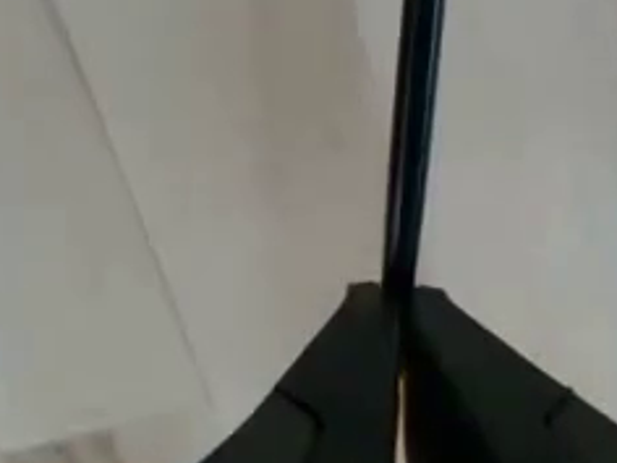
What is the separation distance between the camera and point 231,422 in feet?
0.52

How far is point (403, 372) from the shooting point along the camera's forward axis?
0.290ft

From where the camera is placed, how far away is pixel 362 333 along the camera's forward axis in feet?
0.30

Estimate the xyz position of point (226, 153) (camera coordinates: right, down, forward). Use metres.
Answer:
(-0.013, -0.013, 0.137)

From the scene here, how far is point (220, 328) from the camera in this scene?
0.491 feet

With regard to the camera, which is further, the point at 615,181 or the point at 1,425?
the point at 1,425

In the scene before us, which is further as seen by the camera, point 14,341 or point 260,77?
point 14,341

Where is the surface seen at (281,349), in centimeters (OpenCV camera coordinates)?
(-0.5, 2.0, 15.1)

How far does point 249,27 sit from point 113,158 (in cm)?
3.1

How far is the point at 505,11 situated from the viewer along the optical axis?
12.6 cm

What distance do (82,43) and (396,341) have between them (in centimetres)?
7.3

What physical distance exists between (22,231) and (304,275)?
0.05 metres

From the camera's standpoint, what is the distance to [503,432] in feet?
0.23

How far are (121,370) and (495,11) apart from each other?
0.292ft

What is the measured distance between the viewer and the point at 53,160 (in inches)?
5.46

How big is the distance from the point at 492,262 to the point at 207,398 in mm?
56

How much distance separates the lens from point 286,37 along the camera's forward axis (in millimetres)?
129

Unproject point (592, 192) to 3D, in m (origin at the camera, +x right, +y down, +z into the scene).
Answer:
(0.046, -0.006, 0.136)

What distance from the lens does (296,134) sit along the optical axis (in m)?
0.14

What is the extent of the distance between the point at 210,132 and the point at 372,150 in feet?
0.09
